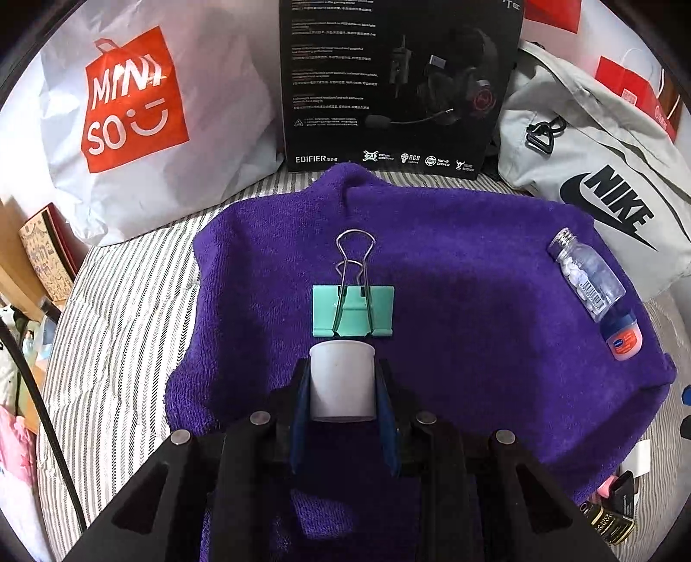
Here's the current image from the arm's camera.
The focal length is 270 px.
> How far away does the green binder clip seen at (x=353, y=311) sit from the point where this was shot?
130 mm.
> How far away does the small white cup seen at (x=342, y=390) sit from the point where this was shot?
96 mm.
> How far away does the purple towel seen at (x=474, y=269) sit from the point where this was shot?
166 mm.
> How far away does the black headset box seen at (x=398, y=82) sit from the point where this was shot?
161 mm.
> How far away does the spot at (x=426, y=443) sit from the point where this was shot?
69 mm.
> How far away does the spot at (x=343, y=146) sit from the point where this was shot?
214 mm.
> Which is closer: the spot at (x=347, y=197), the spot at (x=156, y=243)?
The spot at (x=347, y=197).
